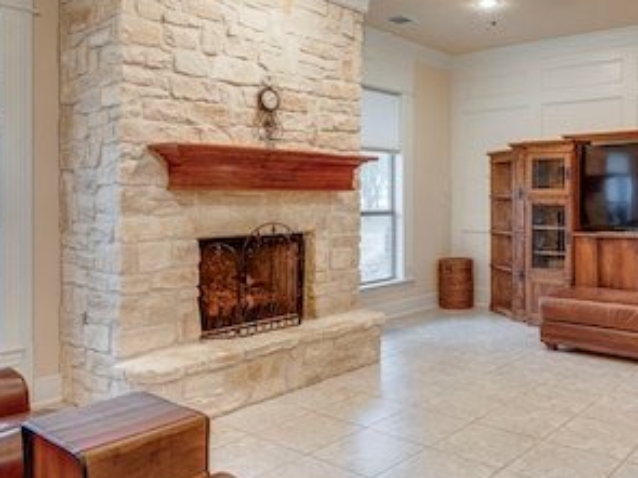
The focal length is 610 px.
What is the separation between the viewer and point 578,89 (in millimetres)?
6034

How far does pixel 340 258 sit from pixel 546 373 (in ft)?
5.98

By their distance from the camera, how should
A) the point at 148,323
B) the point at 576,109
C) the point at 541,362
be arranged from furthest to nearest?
the point at 576,109, the point at 541,362, the point at 148,323

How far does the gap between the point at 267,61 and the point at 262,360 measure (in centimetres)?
206

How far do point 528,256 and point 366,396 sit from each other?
9.07ft

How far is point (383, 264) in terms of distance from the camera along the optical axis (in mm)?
6755

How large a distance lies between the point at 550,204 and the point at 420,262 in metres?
1.69

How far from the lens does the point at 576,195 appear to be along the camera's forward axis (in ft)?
18.5

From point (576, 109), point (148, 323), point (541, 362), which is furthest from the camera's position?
point (576, 109)

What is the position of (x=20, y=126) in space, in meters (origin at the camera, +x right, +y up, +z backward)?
(-1.77, 0.71, -4.16)

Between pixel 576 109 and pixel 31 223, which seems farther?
pixel 576 109

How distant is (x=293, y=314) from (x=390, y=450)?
5.51 feet

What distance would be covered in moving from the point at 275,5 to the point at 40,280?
2391mm

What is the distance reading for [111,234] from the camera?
3.93 metres

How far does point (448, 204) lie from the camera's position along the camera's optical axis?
7254 millimetres

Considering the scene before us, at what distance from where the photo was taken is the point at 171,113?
13.2 ft

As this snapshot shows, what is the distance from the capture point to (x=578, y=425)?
3.43 m

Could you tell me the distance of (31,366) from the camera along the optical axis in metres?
4.31

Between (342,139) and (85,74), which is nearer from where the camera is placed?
(85,74)

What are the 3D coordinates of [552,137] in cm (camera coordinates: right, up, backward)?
(255, 111, -630)

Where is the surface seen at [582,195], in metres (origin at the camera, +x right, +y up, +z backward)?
(2.60, 0.42, -5.67)

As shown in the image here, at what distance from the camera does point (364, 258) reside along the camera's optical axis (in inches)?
259
